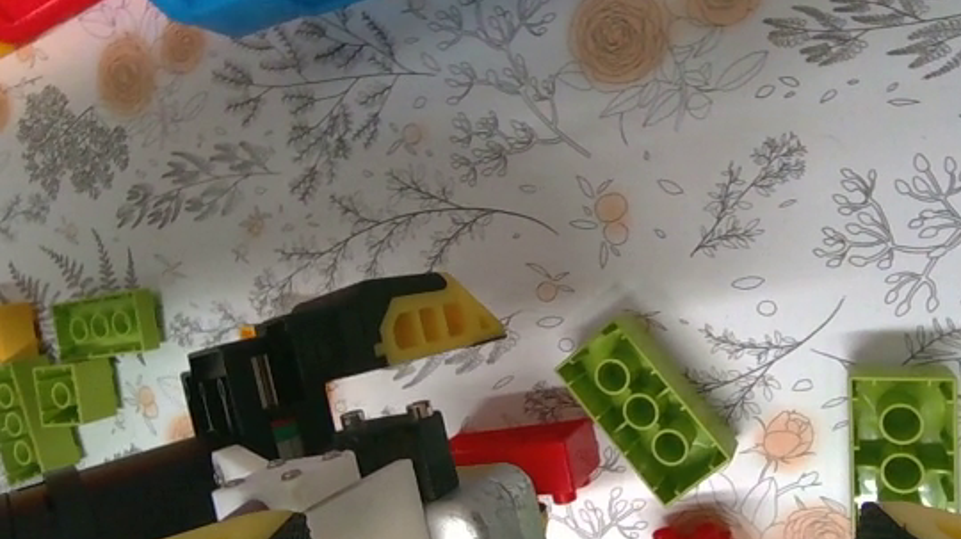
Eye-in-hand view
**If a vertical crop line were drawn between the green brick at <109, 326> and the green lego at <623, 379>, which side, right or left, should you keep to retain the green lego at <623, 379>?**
right

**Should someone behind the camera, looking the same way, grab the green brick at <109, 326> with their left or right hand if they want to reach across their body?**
right

